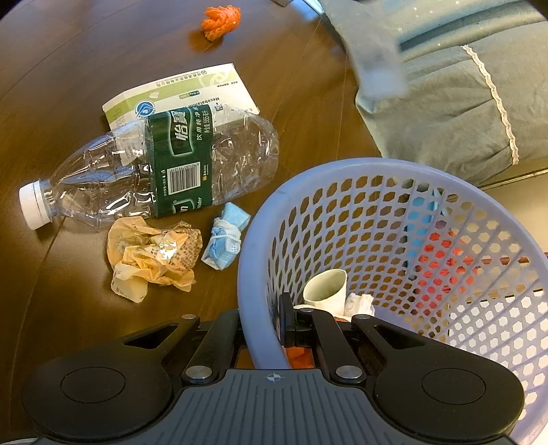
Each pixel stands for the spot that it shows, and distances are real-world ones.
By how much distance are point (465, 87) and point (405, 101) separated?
0.16 m

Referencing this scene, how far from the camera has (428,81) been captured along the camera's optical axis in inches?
16.98

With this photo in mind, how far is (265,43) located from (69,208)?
0.41 m

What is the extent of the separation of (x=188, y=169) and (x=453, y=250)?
231mm

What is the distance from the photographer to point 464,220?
6.52 inches

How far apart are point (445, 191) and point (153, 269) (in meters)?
0.23

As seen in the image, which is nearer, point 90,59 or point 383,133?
point 90,59

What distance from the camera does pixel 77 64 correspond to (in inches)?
7.06

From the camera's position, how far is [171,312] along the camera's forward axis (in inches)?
8.77

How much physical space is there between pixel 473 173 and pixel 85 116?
2.359ft

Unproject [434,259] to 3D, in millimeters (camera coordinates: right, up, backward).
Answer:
(149, -17, -207)

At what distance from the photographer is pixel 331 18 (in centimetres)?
55.9

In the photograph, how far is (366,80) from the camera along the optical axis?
55.1cm

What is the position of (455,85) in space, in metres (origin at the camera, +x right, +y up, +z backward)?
(0.409, 0.342, -0.398)

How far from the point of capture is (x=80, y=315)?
0.559ft

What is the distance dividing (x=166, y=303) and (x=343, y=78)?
60.8cm

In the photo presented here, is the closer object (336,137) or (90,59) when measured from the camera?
(90,59)

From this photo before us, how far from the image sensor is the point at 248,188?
0.25 m

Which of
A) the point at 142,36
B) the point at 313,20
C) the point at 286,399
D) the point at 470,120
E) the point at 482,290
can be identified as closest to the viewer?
the point at 286,399

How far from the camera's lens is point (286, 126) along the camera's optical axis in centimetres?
35.2

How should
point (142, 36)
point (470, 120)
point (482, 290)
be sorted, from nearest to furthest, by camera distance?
point (482, 290) → point (142, 36) → point (470, 120)

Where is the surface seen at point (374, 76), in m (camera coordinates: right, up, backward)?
(0.272, 0.422, -0.550)
